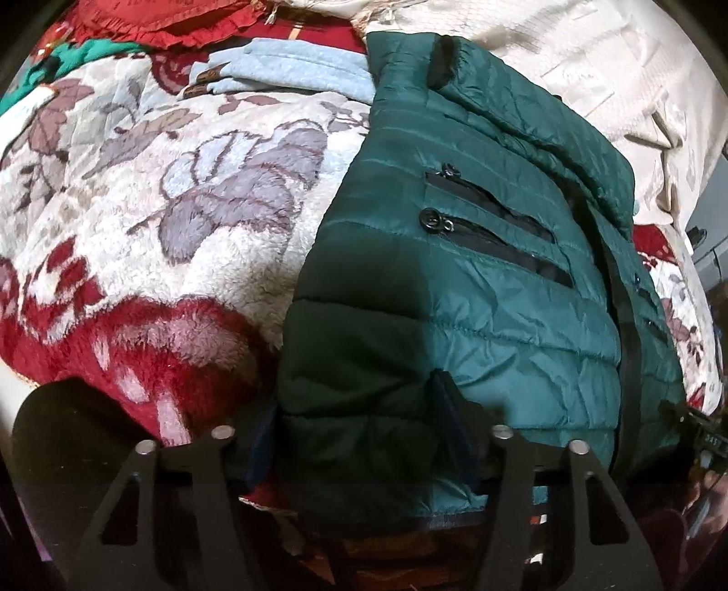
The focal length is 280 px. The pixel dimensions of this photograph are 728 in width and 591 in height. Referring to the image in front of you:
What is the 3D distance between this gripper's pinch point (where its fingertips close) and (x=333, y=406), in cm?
4.3

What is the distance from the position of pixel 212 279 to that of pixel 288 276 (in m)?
0.03

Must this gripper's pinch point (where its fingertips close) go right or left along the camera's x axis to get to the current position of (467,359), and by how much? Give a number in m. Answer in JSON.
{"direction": "right", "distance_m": 0.041}

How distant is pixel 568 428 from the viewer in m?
0.10

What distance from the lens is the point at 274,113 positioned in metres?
0.19

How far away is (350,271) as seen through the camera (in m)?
0.11

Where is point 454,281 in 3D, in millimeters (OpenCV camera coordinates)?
(39, -10, 116)

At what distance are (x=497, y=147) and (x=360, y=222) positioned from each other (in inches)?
7.34

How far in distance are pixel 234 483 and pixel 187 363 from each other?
0.185 feet

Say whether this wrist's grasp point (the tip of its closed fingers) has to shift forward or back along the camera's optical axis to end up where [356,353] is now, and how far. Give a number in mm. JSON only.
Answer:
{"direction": "back", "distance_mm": 35}

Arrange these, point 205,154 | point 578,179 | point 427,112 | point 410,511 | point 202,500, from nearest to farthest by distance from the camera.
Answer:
point 202,500 < point 410,511 < point 205,154 < point 427,112 < point 578,179

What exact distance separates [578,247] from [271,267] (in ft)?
0.70

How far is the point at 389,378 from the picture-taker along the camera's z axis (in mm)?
95

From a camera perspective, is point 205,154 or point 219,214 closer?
point 219,214

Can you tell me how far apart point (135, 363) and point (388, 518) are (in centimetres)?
12.1

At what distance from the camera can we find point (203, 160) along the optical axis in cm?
15.0

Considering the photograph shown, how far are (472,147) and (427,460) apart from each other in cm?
21.6

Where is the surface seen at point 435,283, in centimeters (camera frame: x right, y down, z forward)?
(2.9, -0.9, 11.3)

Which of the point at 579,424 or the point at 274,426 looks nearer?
the point at 274,426

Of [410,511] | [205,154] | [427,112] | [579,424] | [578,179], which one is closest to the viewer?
[410,511]

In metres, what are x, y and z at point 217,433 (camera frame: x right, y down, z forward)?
(-0.043, 0.038, 0.068)

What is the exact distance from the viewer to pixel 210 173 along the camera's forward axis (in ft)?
0.48

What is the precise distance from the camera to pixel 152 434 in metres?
0.10

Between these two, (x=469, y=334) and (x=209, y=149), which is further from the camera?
(x=209, y=149)

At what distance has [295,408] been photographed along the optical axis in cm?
8.7

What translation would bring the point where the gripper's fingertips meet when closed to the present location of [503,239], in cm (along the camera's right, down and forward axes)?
(7.8, -7.1, 1.0)

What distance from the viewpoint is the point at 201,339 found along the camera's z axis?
0.10 m
